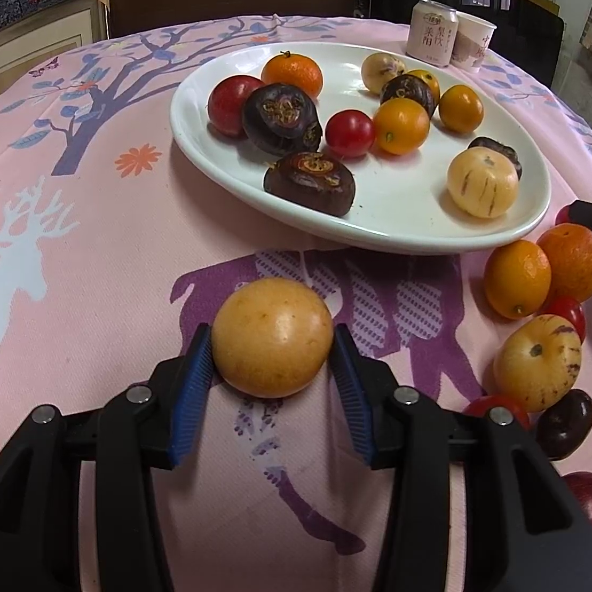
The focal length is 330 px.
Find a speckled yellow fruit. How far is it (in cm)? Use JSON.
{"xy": [271, 331], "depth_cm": 10.2}
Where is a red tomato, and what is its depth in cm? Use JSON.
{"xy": [227, 100], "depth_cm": 17.3}
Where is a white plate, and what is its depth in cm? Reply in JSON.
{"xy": [402, 211], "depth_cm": 16.1}
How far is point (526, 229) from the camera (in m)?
0.118
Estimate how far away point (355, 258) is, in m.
0.153
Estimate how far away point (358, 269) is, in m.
0.149
